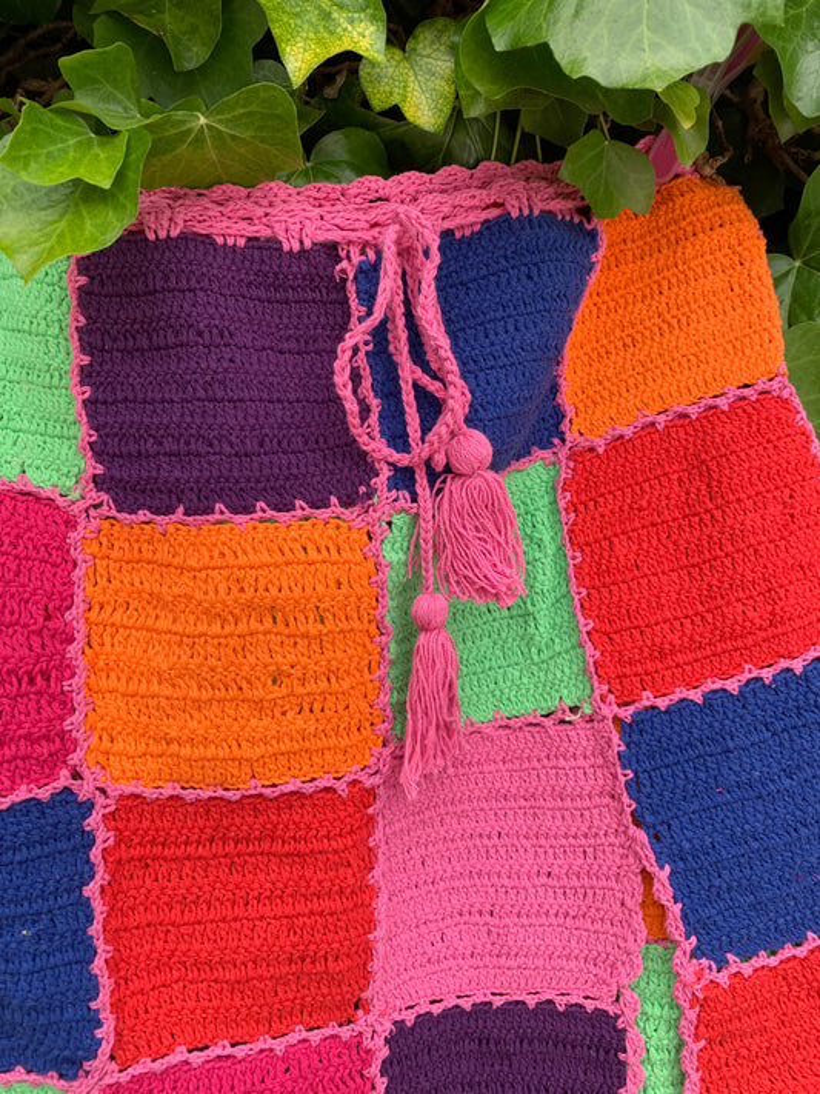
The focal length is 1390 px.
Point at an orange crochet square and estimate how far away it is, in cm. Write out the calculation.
Position in the image: (230, 653)
Edges: (85, 656), (374, 647)
Span in pixels = √((374 - 85)² + (656 - 647)²) = 289 px
True span ≈ 11.4 cm
Depth = focal length × true span / span in pixels = 1390 × 11.4 / 289 = 54.8 cm
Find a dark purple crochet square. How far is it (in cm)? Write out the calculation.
Position in the image: (217, 377)
Edges: (113, 245), (319, 506)
Span in pixels = √((319 - 113)² + (506 - 245)²) = 333 px
True span ≈ 12.9 cm
Depth = focal length × true span / span in pixels = 1390 × 12.9 / 333 = 53.8 cm
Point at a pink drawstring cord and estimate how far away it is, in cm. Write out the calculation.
Position in the image: (454, 502)
Edges: (399, 206), (445, 760)
Span in pixels = √((445 - 399)² + (760 - 206)²) = 556 px
True span ≈ 21.7 cm
Depth = focal length × true span / span in pixels = 1390 × 21.7 / 556 = 54.2 cm
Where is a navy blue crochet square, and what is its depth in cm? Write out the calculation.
Position in the image: (736, 810)
Edges: (726, 693), (745, 957)
Span in pixels = √((745 - 726)² + (957 - 693)²) = 265 px
True span ≈ 10.7 cm
Depth = focal length × true span / span in pixels = 1390 × 10.7 / 265 = 56.1 cm
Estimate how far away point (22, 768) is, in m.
0.527
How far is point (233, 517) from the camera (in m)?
0.541
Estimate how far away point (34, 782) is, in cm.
52.9
